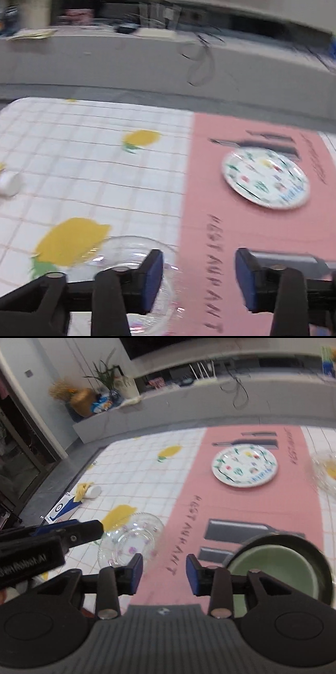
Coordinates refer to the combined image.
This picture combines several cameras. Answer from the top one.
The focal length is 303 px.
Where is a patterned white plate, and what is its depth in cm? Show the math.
Pixel: (265, 179)
Opposite edges: (222, 163), (309, 192)
Size in pixels = sqrt((309 - 222)^2 + (192 - 163)^2) = 92 px
Actual size: about 14.8 cm
Distance = focal length * actual size / size in pixels = 303 * 14.8 / 92 = 48.7 cm
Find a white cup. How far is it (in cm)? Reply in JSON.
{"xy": [8, 183], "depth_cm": 35.8}
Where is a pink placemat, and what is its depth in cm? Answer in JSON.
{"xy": [212, 205], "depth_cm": 42.2}
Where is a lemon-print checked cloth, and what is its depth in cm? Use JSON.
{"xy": [87, 173], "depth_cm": 43.3}
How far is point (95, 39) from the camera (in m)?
1.330
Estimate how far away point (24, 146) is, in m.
0.458
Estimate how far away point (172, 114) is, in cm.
59.5
